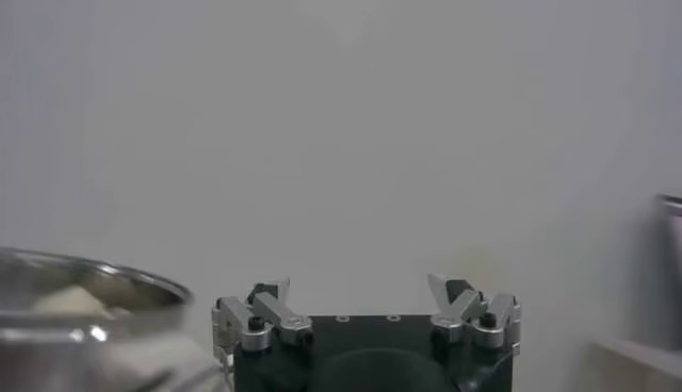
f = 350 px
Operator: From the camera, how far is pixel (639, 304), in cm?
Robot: around 58.4 centimetres
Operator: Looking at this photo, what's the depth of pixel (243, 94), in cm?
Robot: around 71.0 centimetres
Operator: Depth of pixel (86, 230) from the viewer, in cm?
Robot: around 68.8 centimetres
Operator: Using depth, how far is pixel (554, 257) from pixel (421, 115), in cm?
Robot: around 34.4 centimetres
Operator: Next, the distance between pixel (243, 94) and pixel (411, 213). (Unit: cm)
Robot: around 40.9 centimetres
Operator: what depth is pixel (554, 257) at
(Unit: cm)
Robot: around 60.7 centimetres
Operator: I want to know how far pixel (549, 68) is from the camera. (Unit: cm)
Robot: around 65.4 centimetres
